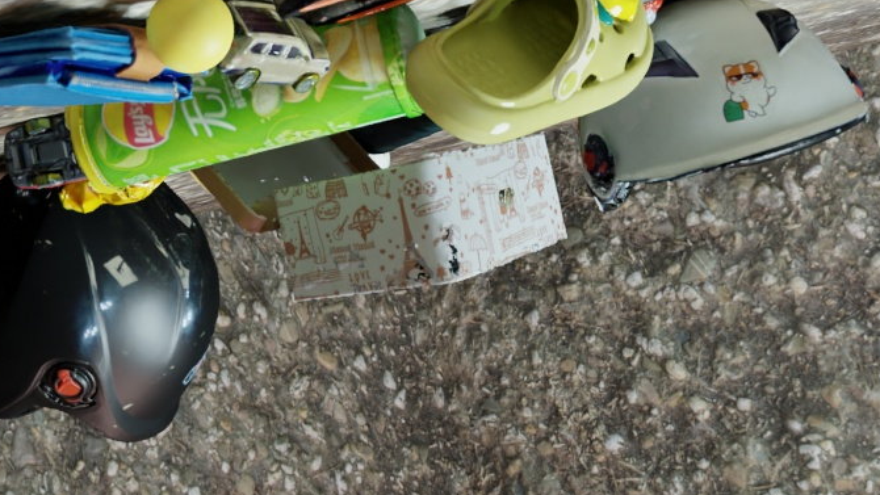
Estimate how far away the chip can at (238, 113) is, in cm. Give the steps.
Opposite edges: (70, 134), (425, 36)
True size across the view ≈ 22.3 cm
Apparent size = √((425 - 70)² + (134 - 36)²) = 368 px
Focal length ≈ 1210 px
Distance from the camera = focal length · true size / apparent size = 1210 · 22.3 / 368 = 73.3 cm
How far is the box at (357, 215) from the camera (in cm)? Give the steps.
Opposite edges: (231, 220), (556, 182)
True size across the view ≈ 22.8 cm
Apparent size = √((556 - 231)² + (220 - 182)²) = 327 px
Distance from the camera = focal length · true size / apparent size = 1210 · 22.8 / 327 = 84.4 cm
